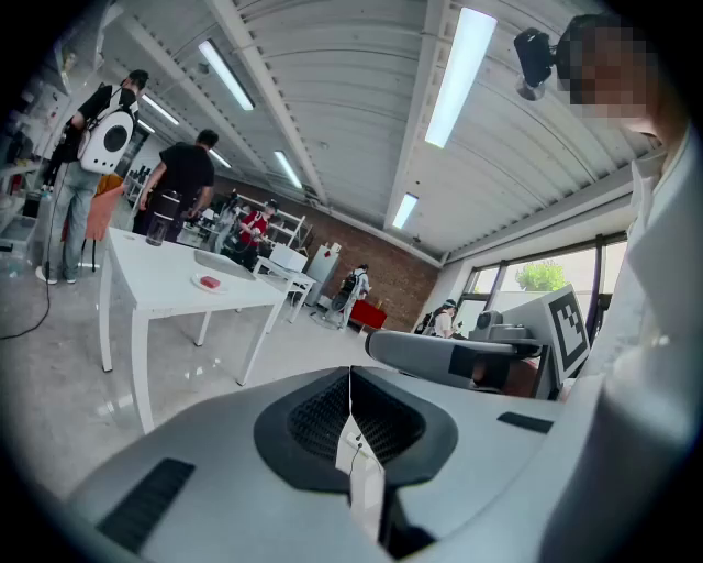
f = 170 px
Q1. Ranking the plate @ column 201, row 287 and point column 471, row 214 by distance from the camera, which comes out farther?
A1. Point column 471, row 214.

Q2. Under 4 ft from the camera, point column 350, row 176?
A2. No.

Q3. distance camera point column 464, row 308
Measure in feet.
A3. 9.8 ft.

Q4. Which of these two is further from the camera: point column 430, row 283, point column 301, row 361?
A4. Point column 430, row 283.

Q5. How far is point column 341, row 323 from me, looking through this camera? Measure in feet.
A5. 11.4 ft.

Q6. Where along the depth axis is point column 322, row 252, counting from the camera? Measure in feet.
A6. 13.0 ft.

